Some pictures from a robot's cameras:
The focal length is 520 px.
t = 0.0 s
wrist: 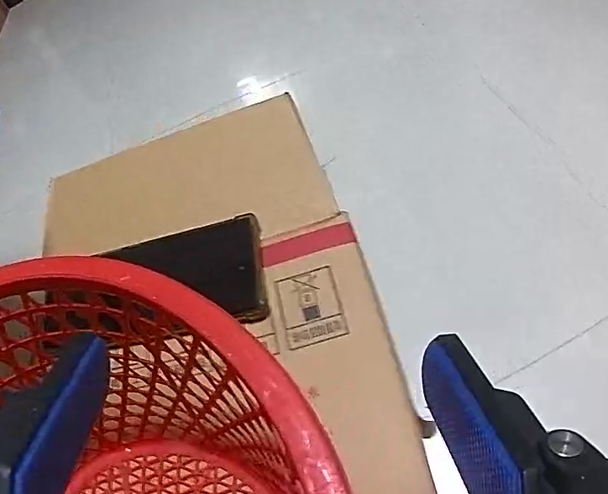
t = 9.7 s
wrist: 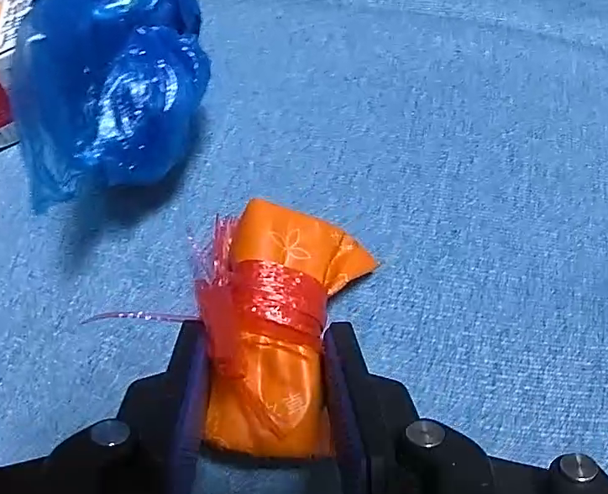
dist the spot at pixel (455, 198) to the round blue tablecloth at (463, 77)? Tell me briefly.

6.0 cm or so.

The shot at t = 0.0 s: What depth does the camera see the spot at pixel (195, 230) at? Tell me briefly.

Around 34.2 cm.

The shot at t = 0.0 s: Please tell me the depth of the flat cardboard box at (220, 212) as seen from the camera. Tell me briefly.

Approximately 34.8 cm.

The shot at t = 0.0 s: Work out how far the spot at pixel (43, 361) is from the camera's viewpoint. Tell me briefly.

Somewhere near 21.4 cm.

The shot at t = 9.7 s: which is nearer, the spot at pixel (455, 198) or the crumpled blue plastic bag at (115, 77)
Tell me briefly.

The crumpled blue plastic bag at (115, 77), it seems.

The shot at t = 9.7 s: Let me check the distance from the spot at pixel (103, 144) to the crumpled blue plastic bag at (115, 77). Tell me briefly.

2.1 cm or so.

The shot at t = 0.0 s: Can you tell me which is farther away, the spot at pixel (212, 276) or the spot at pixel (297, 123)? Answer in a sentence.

The spot at pixel (297, 123) lies farther out.

